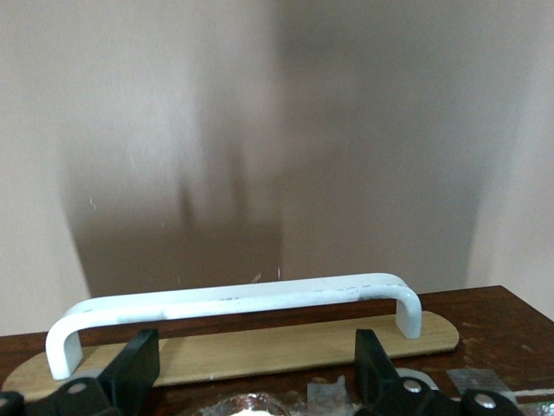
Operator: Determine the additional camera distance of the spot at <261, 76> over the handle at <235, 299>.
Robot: Seen from the camera, the spot at <261, 76> lies further off than the handle at <235, 299> by about 10.1 centimeters.
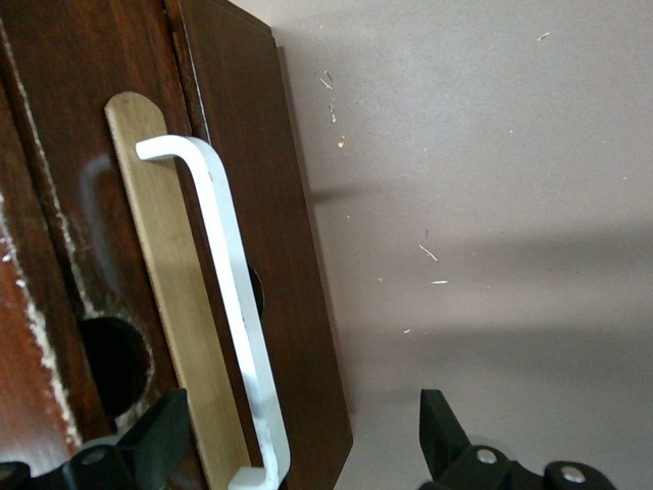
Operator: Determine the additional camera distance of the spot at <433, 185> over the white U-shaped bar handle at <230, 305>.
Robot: Seen from the camera, the spot at <433, 185> lies further off than the white U-shaped bar handle at <230, 305> by about 11.5 centimeters.
